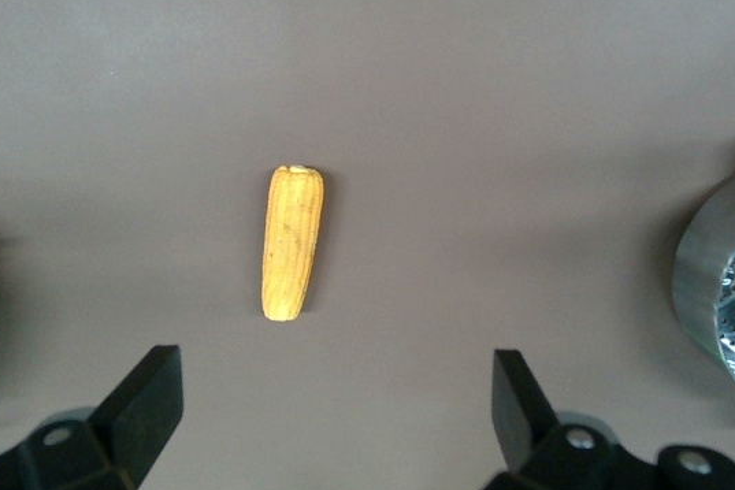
Along the line the hand is pointing, how far ahead of the fingertips does the corn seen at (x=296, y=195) lie? Reply in plain English. 0.328 m forward.
Figure out whether the corn lies left or right of the hand. Reply in plain English. Left!
